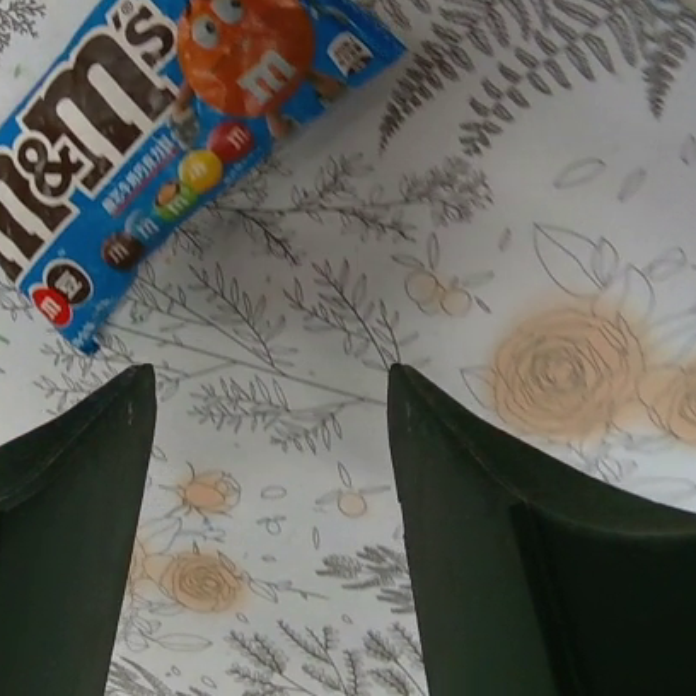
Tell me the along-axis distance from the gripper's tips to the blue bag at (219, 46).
2.4 in
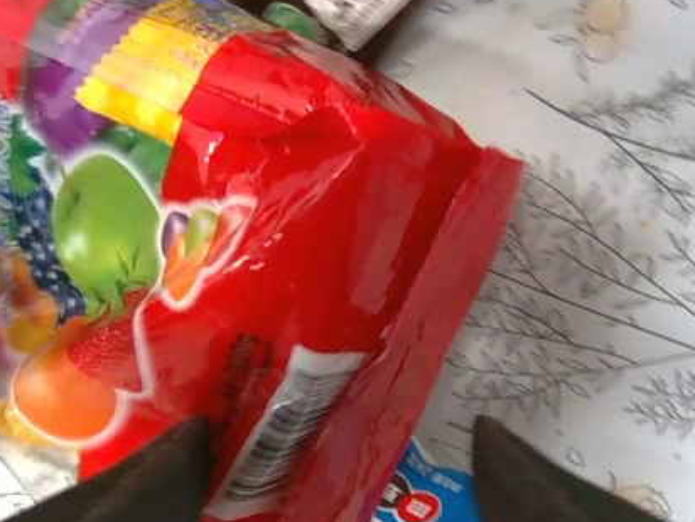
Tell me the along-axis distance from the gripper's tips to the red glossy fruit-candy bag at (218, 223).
0.8 in
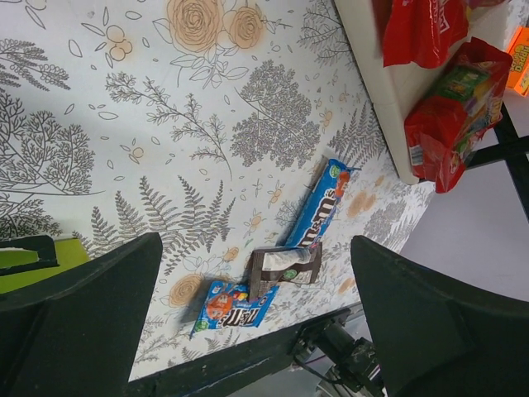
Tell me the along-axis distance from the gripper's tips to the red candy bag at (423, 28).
7.3 in
